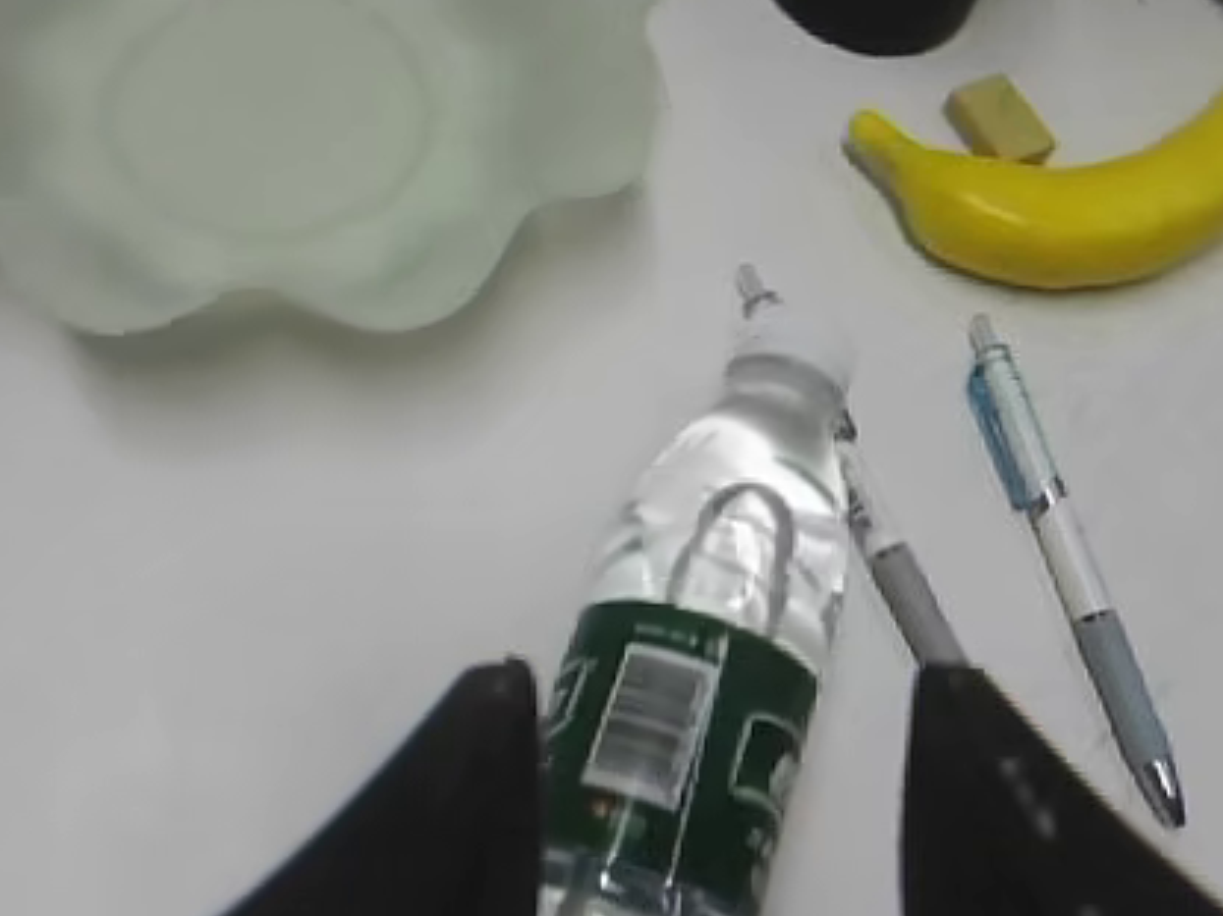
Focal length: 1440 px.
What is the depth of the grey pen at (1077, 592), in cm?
38.6
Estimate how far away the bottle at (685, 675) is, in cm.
32.1
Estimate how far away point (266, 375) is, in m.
0.382
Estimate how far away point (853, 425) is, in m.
0.405
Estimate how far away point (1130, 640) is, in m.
0.392
